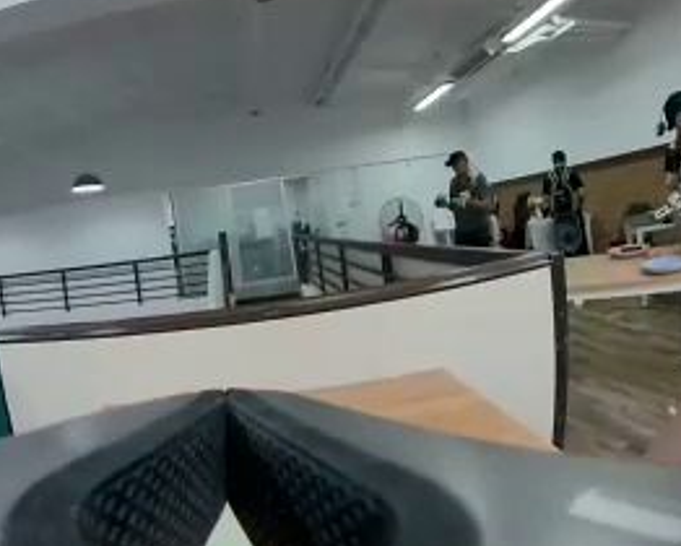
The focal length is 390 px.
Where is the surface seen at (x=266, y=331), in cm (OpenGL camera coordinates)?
(-20.9, -17.3, -113.0)

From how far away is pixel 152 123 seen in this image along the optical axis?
5.668 metres

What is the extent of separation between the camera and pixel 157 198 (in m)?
6.562

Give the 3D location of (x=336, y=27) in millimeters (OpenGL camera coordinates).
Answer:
(72, 2864, -4117)

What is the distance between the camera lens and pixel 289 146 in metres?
6.657

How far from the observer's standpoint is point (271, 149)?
6.586 meters

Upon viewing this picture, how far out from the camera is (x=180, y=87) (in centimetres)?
462.7

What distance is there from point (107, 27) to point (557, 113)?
5.982 metres

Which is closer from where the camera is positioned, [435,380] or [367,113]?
[435,380]

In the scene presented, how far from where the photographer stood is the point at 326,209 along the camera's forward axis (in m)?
7.142

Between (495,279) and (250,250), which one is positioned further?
(250,250)

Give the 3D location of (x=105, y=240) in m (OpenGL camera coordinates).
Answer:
(-4.328, 0.506, -6.406)

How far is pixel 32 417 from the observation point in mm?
1012

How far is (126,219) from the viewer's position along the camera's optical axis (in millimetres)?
6465

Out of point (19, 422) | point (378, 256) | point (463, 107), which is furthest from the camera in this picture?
point (463, 107)

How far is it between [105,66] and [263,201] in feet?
13.080

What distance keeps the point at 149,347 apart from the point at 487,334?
3.413 feet

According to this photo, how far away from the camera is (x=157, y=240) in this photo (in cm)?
675.9

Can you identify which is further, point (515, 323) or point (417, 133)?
point (417, 133)

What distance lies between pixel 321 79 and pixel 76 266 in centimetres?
559.6

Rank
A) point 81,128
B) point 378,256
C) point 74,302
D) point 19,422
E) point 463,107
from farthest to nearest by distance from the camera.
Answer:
point 463,107, point 74,302, point 81,128, point 378,256, point 19,422

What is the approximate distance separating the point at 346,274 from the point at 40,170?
225.24 inches

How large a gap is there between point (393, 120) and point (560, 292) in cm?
643.5
